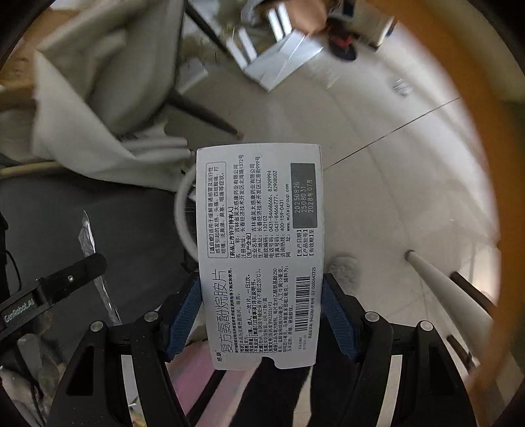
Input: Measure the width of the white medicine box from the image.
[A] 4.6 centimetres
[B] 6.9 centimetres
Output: [B] 6.9 centimetres
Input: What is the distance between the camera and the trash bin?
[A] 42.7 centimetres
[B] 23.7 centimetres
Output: [A] 42.7 centimetres
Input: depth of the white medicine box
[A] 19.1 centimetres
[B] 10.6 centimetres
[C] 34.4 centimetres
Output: [B] 10.6 centimetres
